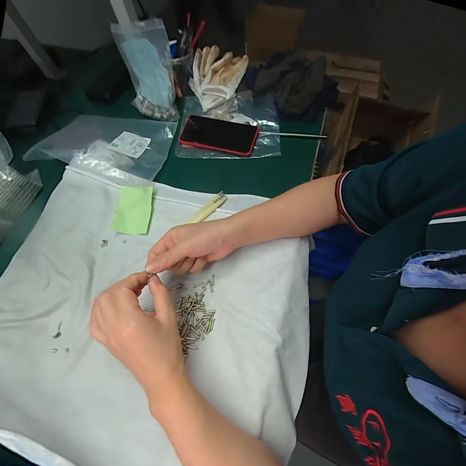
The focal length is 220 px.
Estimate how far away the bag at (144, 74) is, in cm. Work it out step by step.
Endpoints: (138, 21), (153, 118)
Actual span ≈ 22.4 cm
Span in the image = sqrt((153 - 138)^2 + (118 - 21)^2) = 98 px
Distance = focal length * actual span / span in the image = 220 * 22.4 / 98 = 50.3 cm
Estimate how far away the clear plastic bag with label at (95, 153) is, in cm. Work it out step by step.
Endpoints: (29, 149), (165, 160)
Actual span ≈ 28.4 cm
Span in the image = sqrt((165 - 29)^2 + (160 - 149)^2) = 136 px
Distance = focal length * actual span / span in the image = 220 * 28.4 / 136 = 45.9 cm
